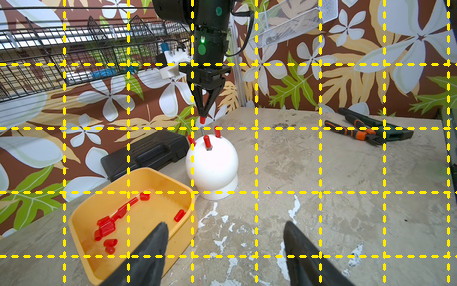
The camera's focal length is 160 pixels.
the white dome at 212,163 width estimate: 11 centimetres
